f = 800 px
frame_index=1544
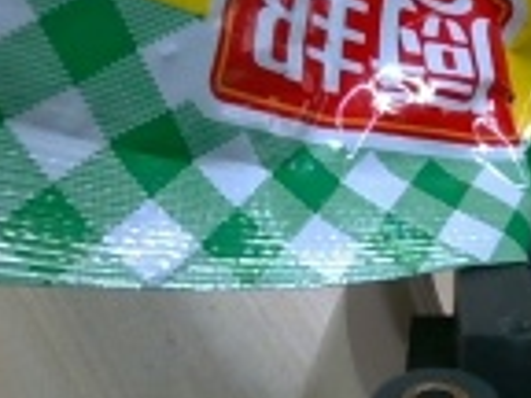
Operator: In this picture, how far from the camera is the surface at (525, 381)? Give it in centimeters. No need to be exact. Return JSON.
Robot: {"value_cm": 8}
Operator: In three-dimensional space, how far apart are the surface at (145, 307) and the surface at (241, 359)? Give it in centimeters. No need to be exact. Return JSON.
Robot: {"value_cm": 3}
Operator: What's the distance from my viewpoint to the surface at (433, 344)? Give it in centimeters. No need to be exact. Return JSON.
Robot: {"value_cm": 9}
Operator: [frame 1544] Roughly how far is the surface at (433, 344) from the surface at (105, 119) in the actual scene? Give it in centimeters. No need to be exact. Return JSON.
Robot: {"value_cm": 4}
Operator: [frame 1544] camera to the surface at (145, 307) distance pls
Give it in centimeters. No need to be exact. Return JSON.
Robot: {"value_cm": 22}
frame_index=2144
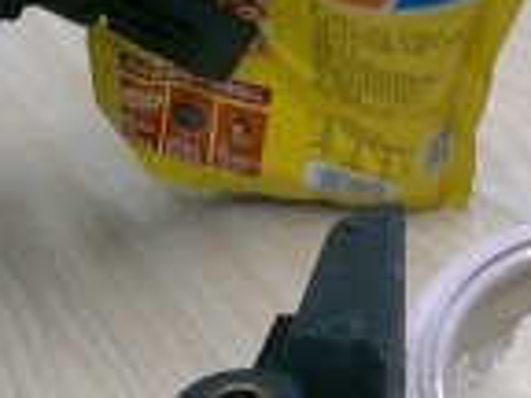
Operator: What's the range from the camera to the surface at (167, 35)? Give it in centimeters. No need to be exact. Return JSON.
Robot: {"value_cm": 26}
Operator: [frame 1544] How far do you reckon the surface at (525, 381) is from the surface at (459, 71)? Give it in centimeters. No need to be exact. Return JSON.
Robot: {"value_cm": 4}
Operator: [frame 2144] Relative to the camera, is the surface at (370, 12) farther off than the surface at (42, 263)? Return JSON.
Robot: {"value": false}
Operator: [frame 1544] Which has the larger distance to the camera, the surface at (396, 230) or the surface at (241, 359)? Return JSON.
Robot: {"value": "surface at (241, 359)"}
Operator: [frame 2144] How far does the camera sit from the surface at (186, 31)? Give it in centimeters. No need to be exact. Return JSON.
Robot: {"value_cm": 25}
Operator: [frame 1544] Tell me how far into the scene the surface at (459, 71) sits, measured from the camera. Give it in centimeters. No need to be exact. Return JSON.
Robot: {"value_cm": 9}
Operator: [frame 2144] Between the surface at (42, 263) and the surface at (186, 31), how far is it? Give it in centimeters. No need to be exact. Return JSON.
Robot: {"value_cm": 11}
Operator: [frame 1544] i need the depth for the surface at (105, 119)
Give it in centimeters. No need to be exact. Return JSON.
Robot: {"value_cm": 9}
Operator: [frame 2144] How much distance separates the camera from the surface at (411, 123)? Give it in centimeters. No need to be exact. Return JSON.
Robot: {"value_cm": 26}
